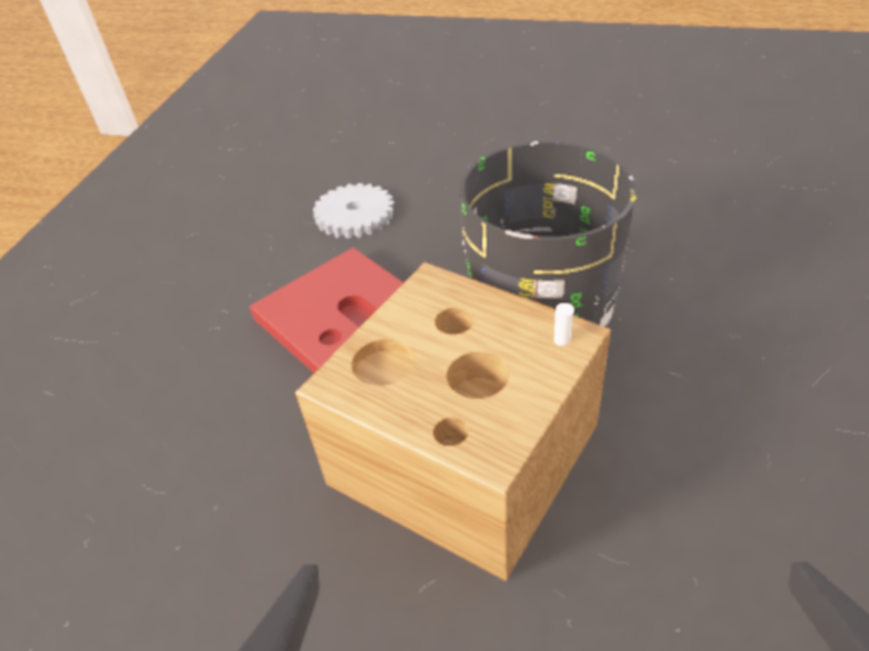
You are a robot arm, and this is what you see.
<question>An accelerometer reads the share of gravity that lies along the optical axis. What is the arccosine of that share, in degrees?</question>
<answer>46</answer>
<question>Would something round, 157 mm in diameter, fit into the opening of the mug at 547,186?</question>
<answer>no</answer>
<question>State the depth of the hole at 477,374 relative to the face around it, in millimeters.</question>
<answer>17</answer>
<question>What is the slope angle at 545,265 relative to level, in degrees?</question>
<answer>89</answer>
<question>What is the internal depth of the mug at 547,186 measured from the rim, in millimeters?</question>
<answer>83</answer>
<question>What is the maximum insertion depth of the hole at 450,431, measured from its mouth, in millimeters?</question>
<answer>14</answer>
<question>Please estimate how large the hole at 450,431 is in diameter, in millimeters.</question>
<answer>14</answer>
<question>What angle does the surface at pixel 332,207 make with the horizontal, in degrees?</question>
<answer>0</answer>
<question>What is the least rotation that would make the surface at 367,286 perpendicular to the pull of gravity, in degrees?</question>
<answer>0</answer>
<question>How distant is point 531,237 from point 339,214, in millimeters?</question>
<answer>206</answer>
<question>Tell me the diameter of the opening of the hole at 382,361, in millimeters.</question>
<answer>27</answer>
